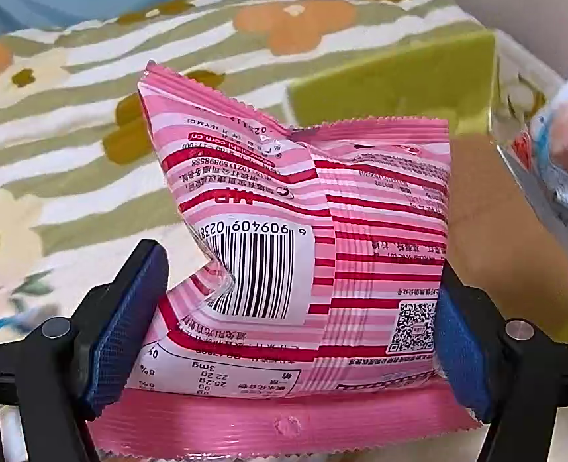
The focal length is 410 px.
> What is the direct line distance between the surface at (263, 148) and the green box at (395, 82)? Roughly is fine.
31cm
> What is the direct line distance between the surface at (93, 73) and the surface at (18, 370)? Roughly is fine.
98cm
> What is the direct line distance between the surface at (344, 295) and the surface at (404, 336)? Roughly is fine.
2cm
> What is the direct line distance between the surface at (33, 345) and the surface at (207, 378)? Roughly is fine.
4cm
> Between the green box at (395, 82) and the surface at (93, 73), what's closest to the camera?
the green box at (395, 82)
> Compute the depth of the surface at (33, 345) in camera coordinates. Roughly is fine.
7cm
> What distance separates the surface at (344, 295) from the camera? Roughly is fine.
9cm
